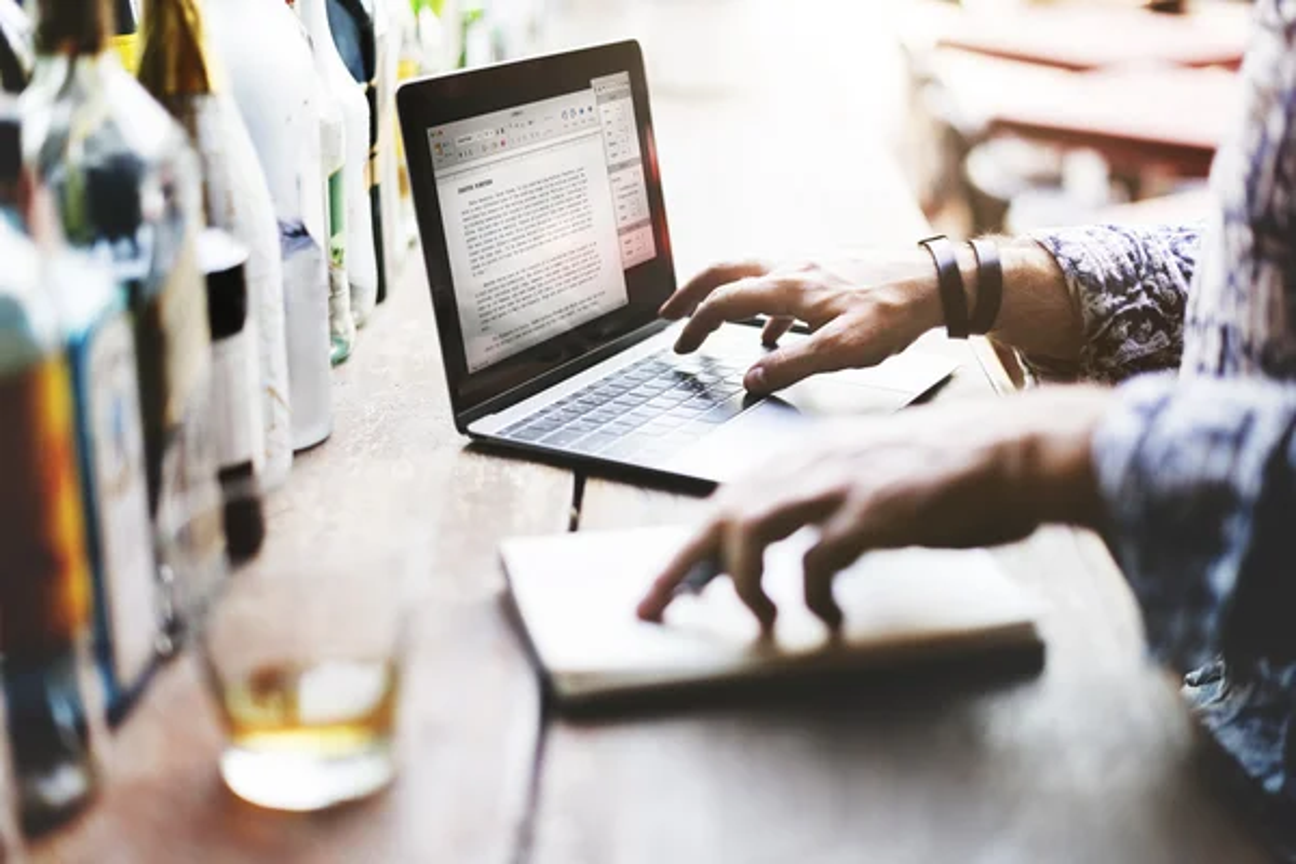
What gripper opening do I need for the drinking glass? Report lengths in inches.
About 3.1 inches.
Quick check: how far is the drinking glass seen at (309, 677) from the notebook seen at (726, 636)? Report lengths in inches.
About 7.4 inches.
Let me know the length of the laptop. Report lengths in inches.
About 11.6 inches.
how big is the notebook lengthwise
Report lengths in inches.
About 9.0 inches.
